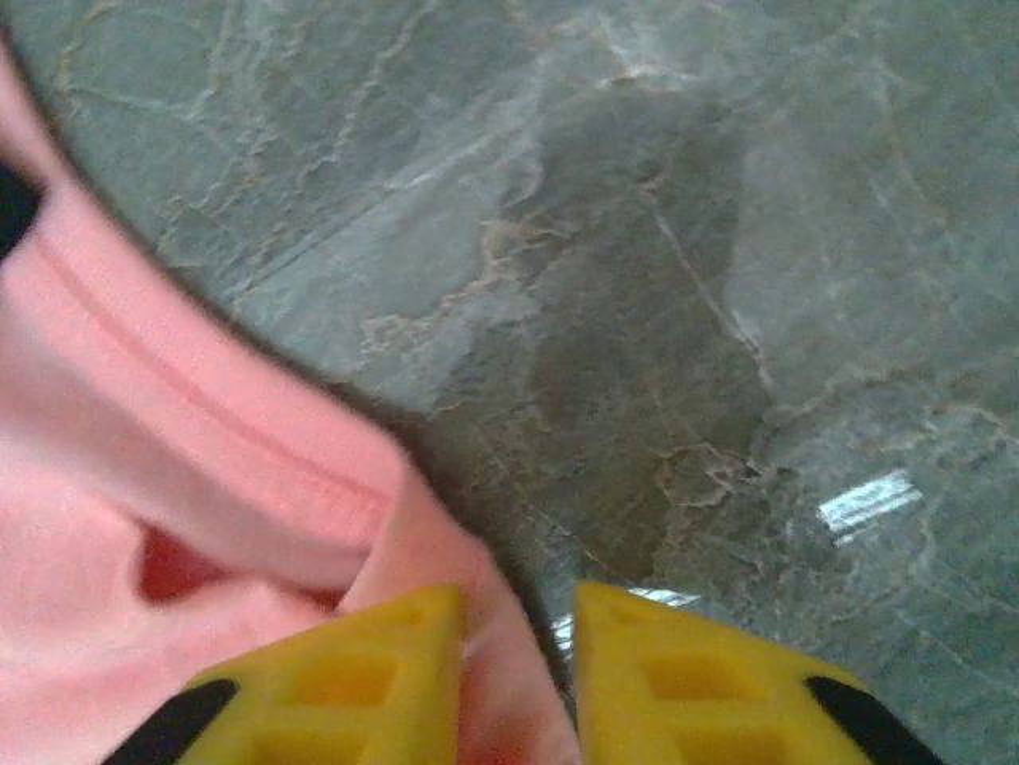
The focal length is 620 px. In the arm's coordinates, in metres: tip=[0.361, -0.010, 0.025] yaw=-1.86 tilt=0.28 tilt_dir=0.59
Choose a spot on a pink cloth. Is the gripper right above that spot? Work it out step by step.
Pink cloth: pixel (188, 493)
Going straight down, the gripper lands at: (530, 576)
Gap right in the picture ≈ -0.057 m
Gap up in the picture ≈ 0.013 m
Picture right, in the arm's axes = (cos(yaw), sin(yaw)) = (cos(-1.86), sin(-1.86)) = (-0.285, -0.958)
Picture up, in the arm's axes = (-sin(yaw), cos(yaw)) = (0.958, -0.285)
Move = gap right × picture right + gap up × picture up = -0.057 × (-0.285, -0.958) + 0.013 × (0.958, -0.285) = (0.029, 0.051) m
Goal = tip + move = (0.361, -0.010) + (0.029, 0.051) = (0.390, 0.041) m
Distance to move = √(0.029² + 0.051²) = 0.059 m
Lined up (within 0.02 m)? 0.059 ≥ 0.02, so no
